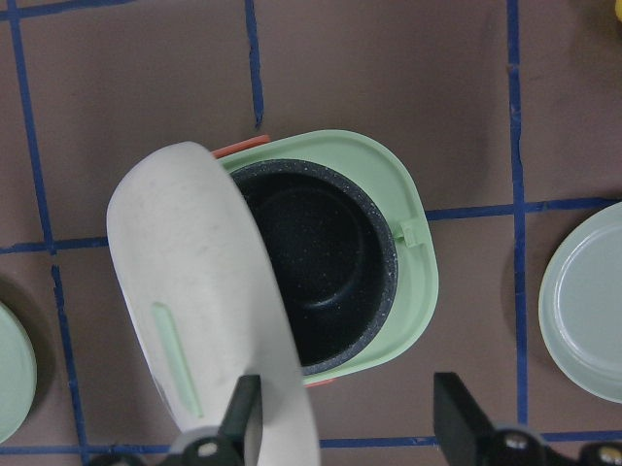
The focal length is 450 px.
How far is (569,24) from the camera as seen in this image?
16.04 inches

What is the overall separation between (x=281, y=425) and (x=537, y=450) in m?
0.086

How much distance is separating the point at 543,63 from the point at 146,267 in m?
0.402

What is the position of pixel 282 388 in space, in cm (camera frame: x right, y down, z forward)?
(-1.2, 5.6, 15.9)

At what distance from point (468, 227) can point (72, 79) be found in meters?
0.427

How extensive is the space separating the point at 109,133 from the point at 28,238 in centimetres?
14.9

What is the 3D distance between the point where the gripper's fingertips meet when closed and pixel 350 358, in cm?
13.5

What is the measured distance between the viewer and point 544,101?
419mm

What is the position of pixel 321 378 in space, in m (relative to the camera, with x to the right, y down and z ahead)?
(0.003, 0.100, 0.303)

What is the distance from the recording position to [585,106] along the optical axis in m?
0.416

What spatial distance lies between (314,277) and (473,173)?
0.185 m

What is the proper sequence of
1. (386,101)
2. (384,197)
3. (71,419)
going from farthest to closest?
1. (71,419)
2. (386,101)
3. (384,197)

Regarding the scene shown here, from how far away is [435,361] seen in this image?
46.3 cm

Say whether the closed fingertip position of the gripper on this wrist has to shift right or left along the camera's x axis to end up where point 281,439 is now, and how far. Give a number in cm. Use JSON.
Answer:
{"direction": "left", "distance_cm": 2.3}

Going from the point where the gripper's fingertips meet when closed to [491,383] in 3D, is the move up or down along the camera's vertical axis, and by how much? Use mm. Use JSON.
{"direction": "down", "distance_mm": 98}

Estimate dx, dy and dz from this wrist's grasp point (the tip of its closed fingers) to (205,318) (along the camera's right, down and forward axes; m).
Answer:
(-0.051, -0.028, 0.004)

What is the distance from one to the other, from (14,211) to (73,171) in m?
0.083

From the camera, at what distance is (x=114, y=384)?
0.499 meters

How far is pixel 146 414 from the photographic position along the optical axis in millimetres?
501

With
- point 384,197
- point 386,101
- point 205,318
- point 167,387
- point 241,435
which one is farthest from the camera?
point 386,101

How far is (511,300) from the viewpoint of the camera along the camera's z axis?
44.7 centimetres

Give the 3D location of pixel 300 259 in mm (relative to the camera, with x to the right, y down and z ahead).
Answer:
(-14, 26, 400)

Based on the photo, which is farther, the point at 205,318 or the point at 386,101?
the point at 386,101

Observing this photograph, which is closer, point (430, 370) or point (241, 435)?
point (241, 435)

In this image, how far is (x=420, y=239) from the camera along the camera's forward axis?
286 millimetres

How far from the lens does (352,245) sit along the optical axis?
391 mm

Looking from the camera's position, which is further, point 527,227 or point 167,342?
point 527,227
